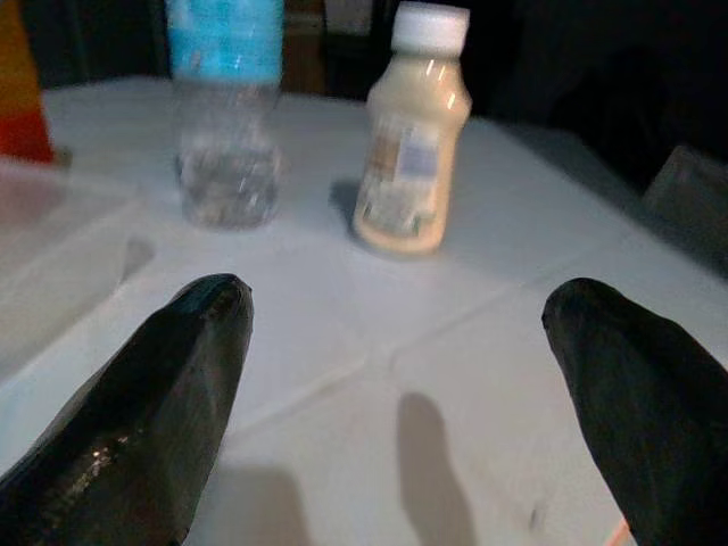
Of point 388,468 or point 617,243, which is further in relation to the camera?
point 617,243

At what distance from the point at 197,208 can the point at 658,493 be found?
0.285 metres

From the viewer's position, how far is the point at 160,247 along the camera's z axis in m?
0.269

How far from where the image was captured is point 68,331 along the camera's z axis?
19.6 cm

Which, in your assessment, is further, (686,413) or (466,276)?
(466,276)

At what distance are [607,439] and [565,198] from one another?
388mm

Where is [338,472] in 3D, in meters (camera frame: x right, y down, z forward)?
(-0.008, 0.067, 0.150)

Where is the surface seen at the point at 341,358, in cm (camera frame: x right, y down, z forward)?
(-0.9, 4.0, 19.8)

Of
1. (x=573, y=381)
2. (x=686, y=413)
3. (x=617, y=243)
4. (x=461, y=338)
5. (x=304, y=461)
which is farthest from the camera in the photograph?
(x=617, y=243)

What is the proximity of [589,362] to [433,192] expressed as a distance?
18.7 cm

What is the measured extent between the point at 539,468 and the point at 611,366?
9.7cm

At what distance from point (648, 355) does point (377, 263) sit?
0.690ft

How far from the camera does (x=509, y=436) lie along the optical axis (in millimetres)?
169

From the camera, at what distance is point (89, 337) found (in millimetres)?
195

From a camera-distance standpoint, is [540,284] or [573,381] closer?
[573,381]

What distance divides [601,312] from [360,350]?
132mm

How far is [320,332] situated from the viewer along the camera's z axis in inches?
8.35

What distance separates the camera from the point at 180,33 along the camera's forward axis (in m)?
0.244

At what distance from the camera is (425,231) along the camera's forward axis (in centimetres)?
27.4

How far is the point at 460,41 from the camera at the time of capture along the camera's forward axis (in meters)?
0.231

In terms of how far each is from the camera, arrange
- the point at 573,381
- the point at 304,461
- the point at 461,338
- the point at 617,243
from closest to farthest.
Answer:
the point at 573,381 → the point at 304,461 → the point at 461,338 → the point at 617,243

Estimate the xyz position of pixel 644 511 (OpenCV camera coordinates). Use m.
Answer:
(0.043, 0.037, 0.070)

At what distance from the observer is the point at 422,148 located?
9.87 inches
